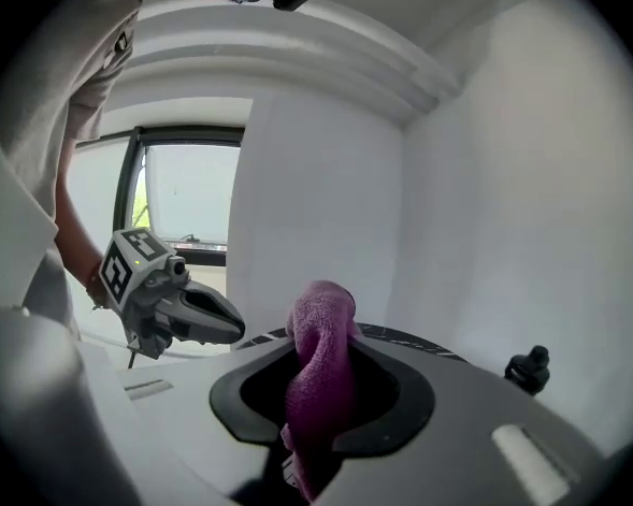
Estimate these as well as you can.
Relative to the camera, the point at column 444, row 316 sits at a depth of 68.3 centimetres.
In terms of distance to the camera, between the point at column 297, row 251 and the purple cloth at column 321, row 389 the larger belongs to the point at column 297, row 251.
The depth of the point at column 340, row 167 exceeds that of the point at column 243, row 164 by 16.9 centimetres.
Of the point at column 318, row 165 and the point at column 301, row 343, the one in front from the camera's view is the point at column 301, row 343.
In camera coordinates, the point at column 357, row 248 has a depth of 97.0 centimetres.
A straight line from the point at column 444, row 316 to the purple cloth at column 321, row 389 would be 96.1 centimetres long.
